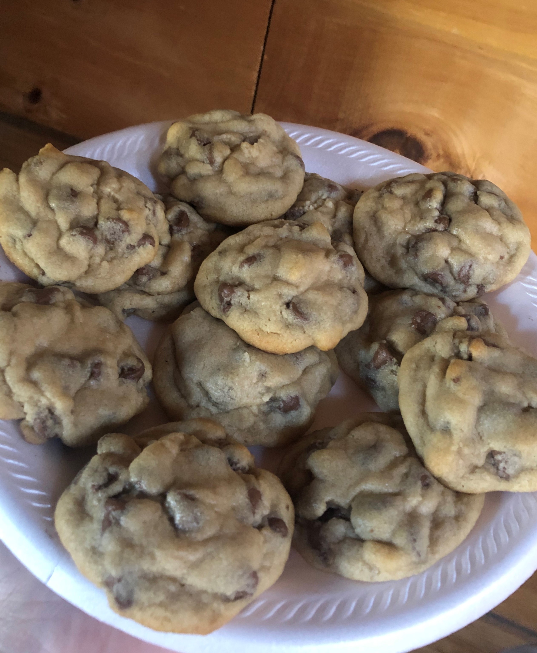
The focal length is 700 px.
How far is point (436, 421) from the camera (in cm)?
24.5
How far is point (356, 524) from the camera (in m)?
0.24
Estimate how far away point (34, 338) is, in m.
0.24
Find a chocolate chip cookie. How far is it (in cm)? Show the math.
Position in the image: (176, 526)
Edges: (60, 500), (288, 551)
Apparent span = √((288 - 60)² + (551 - 500)²) = 234 px
Physical span ≈ 7.0 cm
Depth = focal length × physical span / apparent span = 700 × 7.0 / 234 = 20.9 cm
